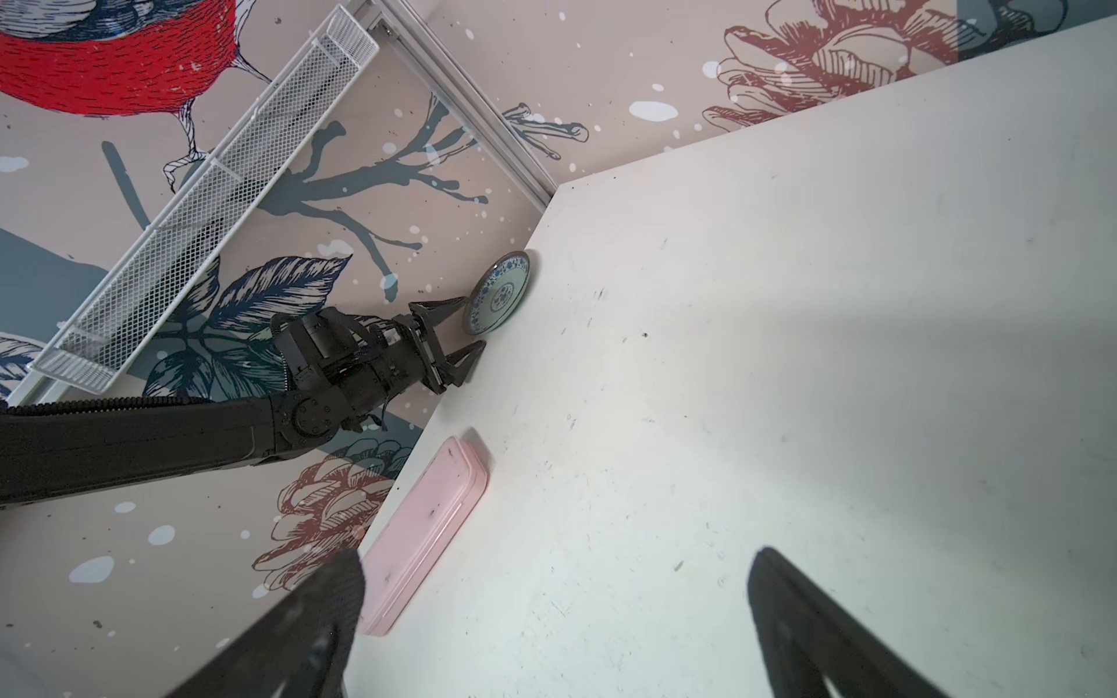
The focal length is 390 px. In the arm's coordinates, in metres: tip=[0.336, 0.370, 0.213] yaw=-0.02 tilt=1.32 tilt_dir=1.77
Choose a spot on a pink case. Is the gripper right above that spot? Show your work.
Pink case: at (423, 539)
Spot straight below the gripper: (797, 663)
Offset right in the image ≈ -0.315 m
Offset up in the image ≈ 0.122 m
Image right, in the arm's axes = (cos(yaw), sin(yaw)) = (cos(-0.02), sin(-0.02)) = (1.000, -0.020)
Image up, in the arm's axes = (-sin(yaw), cos(yaw)) = (0.020, 1.000)
Move = offset right × image right + offset up × image up = -0.315 × (1.000, -0.020) + 0.122 × (0.020, 1.000) = (-0.313, 0.128) m
New position = tip + move = (0.336, 0.370) + (-0.313, 0.128) = (0.023, 0.498) m
Distance to move = √((-0.313)² + 0.128²) = 0.338 m
Lined up (within 0.02 m)? 0.338 ≥ 0.02, so no
